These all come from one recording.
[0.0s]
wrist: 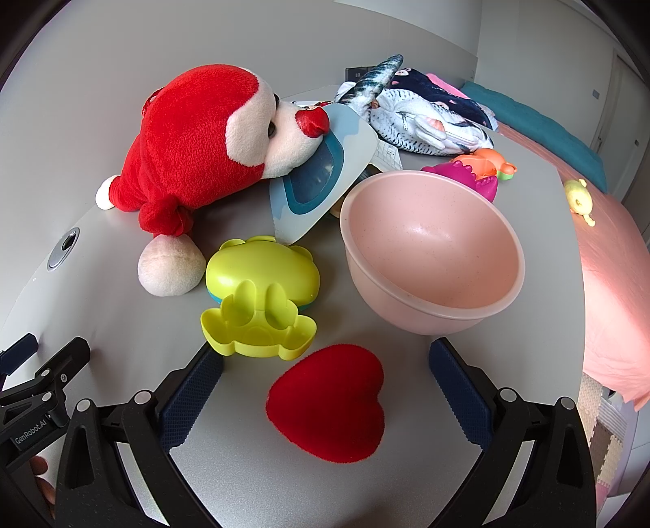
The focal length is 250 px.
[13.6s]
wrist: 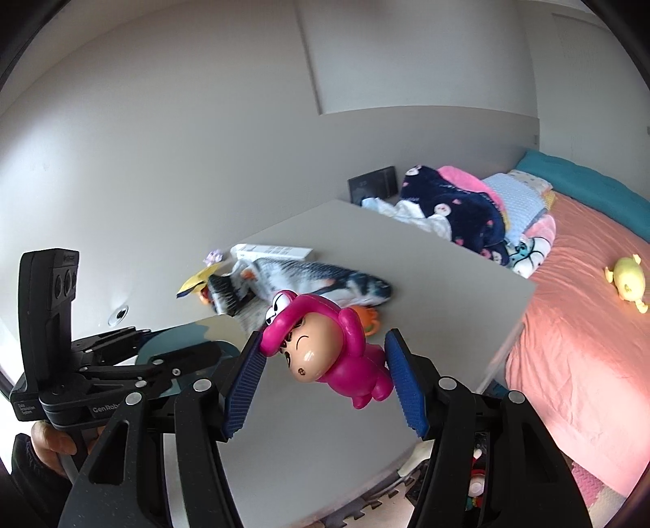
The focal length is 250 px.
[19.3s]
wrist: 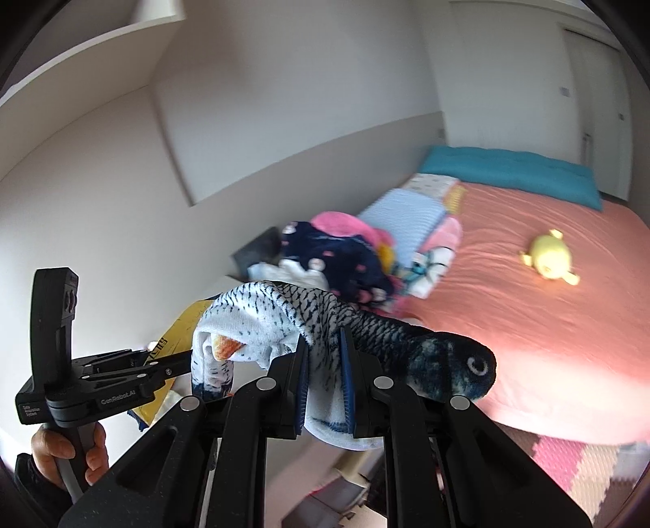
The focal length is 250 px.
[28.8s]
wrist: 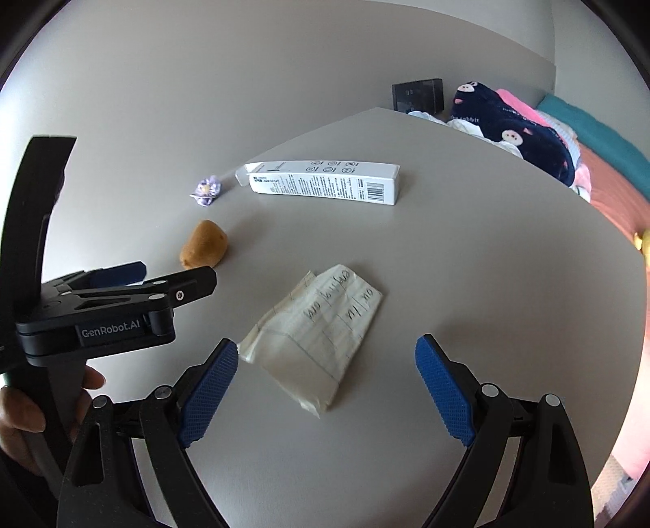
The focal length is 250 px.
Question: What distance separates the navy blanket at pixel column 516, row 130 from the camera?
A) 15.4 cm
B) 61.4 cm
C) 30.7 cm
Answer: C

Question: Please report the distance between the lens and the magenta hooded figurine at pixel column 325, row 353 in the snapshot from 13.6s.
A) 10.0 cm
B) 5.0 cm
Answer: A

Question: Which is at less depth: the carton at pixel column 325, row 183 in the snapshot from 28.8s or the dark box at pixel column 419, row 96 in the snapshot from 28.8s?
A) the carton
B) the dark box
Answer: A

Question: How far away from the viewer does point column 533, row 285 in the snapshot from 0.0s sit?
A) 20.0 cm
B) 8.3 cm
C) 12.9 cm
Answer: C

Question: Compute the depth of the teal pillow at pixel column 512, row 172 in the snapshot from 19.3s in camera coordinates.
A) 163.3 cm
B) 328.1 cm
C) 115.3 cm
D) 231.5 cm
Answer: C

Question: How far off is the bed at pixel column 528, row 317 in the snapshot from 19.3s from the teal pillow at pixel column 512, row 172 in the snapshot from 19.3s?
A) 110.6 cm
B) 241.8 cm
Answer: A

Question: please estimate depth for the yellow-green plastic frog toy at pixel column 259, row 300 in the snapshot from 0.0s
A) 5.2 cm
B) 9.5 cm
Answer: B

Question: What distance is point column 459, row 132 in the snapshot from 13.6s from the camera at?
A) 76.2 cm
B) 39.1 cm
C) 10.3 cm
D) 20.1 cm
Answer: A

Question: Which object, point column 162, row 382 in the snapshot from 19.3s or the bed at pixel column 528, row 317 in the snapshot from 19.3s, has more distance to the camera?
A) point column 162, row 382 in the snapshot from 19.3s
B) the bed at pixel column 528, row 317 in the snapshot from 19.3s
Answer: B

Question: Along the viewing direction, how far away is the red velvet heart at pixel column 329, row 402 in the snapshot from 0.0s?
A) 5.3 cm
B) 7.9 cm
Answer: B

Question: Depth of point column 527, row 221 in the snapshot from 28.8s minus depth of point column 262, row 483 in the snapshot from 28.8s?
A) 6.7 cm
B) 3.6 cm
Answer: A

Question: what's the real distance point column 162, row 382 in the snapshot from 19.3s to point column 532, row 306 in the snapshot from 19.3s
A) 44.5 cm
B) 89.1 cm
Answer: B

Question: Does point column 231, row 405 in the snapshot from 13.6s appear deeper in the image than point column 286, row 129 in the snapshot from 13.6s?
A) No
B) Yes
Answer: A

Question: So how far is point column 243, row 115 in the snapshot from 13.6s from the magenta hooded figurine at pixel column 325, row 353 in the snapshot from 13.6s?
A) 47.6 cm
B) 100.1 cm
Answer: A

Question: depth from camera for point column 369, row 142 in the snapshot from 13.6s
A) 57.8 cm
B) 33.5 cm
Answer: A

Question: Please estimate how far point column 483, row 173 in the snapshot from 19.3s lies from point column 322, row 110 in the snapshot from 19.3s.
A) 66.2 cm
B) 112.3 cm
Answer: B

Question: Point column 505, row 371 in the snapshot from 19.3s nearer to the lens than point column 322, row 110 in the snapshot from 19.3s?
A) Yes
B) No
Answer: A

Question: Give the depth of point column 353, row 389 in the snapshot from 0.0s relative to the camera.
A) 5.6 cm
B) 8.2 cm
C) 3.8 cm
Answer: B

